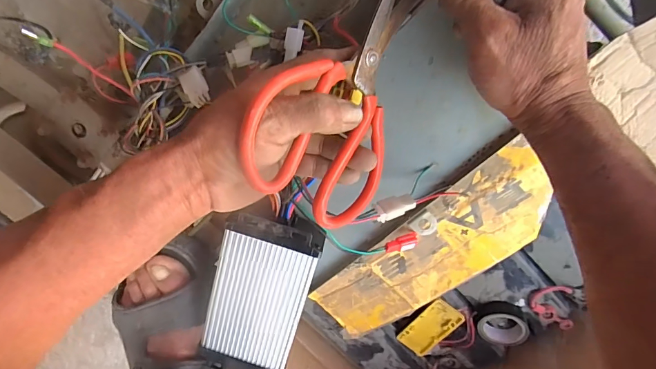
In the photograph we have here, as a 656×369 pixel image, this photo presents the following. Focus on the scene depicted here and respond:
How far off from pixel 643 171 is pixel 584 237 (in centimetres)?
4.6

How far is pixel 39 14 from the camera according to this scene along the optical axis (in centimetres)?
81.2

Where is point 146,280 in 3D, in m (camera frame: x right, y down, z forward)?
(-0.189, 0.099, 0.408)

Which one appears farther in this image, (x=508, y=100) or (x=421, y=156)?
(x=421, y=156)

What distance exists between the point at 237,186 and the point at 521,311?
1.179ft

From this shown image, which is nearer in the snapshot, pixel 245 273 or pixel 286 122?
pixel 286 122

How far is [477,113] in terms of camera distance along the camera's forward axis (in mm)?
344

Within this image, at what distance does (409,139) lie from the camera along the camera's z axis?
0.359 meters

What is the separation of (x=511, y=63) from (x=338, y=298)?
0.311 metres

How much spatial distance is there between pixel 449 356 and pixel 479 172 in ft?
0.844

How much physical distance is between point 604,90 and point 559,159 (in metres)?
0.150

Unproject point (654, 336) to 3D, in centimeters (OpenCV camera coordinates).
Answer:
(15.6, 7.3, 21.1)

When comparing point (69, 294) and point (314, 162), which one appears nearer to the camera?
point (69, 294)

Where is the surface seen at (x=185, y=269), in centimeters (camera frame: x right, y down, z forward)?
(-15.1, 8.9, 41.8)

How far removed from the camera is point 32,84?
0.552 metres

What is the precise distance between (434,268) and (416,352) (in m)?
0.131

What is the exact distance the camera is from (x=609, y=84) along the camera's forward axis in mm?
351

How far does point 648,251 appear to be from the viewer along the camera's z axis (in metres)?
0.218

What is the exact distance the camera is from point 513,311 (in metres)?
0.460

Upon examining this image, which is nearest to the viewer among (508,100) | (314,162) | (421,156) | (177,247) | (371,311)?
(508,100)

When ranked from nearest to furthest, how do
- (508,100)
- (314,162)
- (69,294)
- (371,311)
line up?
(69,294) < (508,100) < (314,162) < (371,311)

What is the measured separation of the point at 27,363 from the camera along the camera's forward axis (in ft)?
0.774

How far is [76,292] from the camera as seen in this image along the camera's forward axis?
0.230 metres
